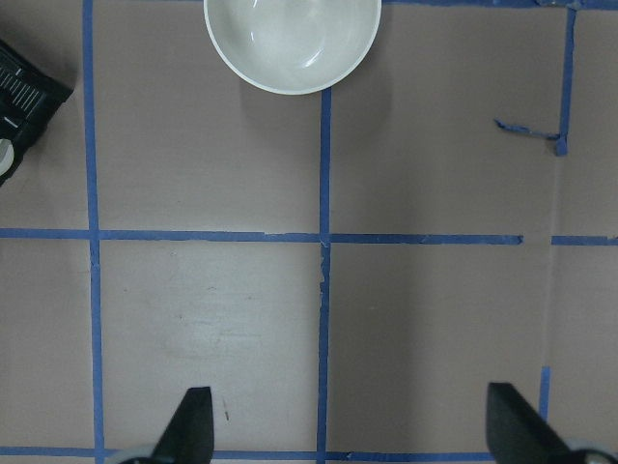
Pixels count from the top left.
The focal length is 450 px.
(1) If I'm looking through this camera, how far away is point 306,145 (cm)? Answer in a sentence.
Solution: The camera sees point 306,145 at a depth of 45.9 centimetres.
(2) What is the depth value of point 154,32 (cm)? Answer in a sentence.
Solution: Looking through the camera, point 154,32 is about 44.7 centimetres away.
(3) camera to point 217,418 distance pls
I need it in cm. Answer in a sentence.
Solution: The camera is separated from point 217,418 by 48.6 centimetres.
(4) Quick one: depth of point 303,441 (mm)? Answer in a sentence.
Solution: From where the picture was taken, point 303,441 is about 489 millimetres away.
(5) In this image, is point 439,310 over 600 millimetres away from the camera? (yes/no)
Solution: No.
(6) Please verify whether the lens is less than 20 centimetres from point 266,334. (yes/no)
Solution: No.
